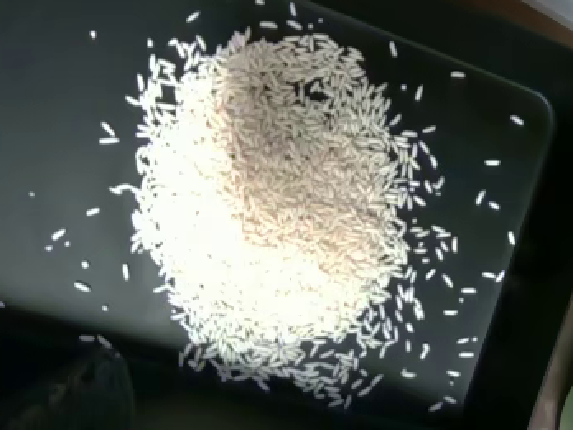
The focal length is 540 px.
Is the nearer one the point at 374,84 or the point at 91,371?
the point at 91,371

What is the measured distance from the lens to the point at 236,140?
23.0 centimetres

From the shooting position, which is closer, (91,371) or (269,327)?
(91,371)

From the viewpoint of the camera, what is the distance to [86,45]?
0.226 metres

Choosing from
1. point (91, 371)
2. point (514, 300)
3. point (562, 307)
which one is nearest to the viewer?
point (91, 371)

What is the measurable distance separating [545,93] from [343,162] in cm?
9.9

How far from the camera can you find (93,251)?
0.769 ft

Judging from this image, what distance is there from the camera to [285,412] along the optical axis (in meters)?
0.238

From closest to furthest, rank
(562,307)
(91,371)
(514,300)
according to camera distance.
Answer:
(91,371)
(562,307)
(514,300)

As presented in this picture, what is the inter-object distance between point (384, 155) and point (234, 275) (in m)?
0.083

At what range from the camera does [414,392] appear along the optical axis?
0.243 metres

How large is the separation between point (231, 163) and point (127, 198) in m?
0.044

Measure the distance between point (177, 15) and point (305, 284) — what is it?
0.409ft

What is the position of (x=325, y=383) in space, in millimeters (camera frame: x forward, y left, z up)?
(242, -18, -74)

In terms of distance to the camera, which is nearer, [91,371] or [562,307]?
[91,371]

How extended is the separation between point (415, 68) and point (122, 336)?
0.555 feet

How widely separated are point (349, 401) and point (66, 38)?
0.193 m

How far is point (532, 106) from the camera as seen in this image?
232 millimetres

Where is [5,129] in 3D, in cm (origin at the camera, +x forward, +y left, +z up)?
(22.9, 10.9, 3.4)

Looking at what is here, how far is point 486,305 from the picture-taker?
0.787 ft

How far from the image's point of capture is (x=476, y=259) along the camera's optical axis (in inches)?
9.37

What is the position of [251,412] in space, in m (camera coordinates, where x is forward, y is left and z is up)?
(0.234, 0.014, -0.083)

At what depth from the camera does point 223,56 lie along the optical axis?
227 mm
